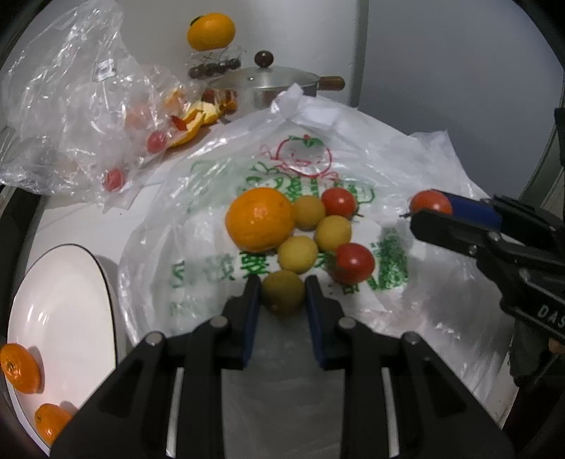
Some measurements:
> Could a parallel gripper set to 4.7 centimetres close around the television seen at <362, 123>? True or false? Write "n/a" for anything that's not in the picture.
n/a
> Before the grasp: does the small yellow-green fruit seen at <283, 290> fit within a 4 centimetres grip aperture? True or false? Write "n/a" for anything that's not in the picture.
True.
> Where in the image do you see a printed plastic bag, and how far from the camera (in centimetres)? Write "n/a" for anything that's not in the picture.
<353, 148>, 18.2 centimetres
